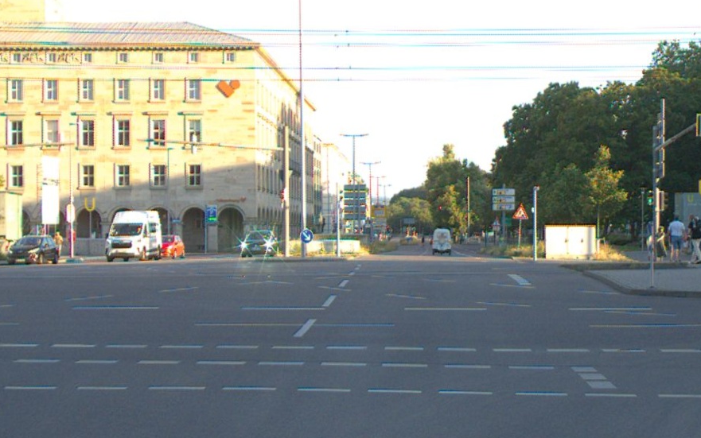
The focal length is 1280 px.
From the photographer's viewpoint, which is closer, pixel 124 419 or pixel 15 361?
pixel 124 419

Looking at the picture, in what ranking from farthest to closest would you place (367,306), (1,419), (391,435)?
(367,306) > (1,419) > (391,435)

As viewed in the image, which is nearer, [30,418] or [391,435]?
[391,435]

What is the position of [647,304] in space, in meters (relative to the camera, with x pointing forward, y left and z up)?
(23.23, -5.44, -1.49)

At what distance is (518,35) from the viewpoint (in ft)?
119

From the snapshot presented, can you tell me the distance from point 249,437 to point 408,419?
1.66 m

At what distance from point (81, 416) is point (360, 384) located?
3.01 metres

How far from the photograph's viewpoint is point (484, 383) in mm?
12787

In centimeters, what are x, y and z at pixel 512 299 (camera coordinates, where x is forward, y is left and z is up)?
(2488, -316, -149)

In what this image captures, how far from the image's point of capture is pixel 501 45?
38675 mm

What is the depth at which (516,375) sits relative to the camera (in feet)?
44.0

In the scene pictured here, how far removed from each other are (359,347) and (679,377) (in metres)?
4.46

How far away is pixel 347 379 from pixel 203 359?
2.54m

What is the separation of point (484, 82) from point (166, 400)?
28590mm

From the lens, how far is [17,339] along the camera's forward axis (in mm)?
17448

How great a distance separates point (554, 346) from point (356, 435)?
23.4 feet

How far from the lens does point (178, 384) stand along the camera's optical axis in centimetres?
1266

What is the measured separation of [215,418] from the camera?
34.6 feet

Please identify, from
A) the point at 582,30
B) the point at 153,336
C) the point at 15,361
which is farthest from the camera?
the point at 582,30

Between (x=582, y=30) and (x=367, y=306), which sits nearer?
(x=367, y=306)

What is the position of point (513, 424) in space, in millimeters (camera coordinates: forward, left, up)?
(10274, -1313, -1586)

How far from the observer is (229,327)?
19.1 m

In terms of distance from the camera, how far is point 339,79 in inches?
1523
